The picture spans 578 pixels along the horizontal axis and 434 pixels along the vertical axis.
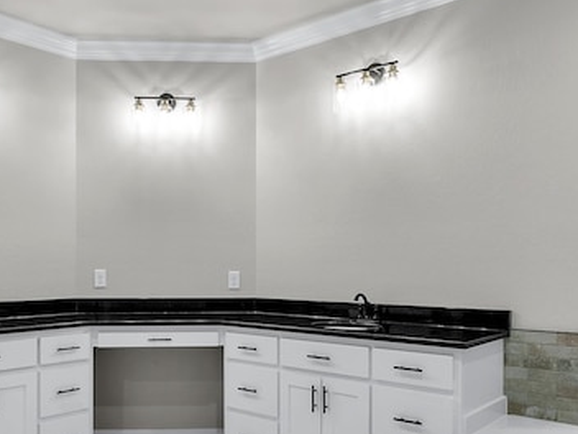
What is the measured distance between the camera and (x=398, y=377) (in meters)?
2.76

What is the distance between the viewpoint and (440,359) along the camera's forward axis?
263cm

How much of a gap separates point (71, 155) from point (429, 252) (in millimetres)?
2417

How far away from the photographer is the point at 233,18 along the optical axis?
378cm

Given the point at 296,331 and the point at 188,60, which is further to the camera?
the point at 188,60

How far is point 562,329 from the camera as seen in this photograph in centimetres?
281

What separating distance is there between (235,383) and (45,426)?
1.07 meters

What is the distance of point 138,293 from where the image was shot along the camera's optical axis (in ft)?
13.1

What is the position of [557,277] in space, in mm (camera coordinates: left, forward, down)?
(-1263, 2856, 286)

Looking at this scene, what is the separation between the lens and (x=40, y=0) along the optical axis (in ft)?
11.4

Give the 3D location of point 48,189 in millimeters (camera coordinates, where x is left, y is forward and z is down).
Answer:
(1579, 3894, -175)

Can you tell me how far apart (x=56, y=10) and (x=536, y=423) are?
3.42 m

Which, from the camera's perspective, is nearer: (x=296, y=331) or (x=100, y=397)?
(x=296, y=331)

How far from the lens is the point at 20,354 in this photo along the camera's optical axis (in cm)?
309

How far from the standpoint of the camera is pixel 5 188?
3.69m

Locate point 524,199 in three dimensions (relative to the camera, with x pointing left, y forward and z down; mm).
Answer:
(-1154, 2994, -80)

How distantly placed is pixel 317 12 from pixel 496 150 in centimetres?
140

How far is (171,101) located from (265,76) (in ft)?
2.17

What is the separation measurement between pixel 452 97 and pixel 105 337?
94.2 inches

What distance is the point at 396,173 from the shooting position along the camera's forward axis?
350 centimetres

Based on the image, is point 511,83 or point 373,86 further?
point 373,86
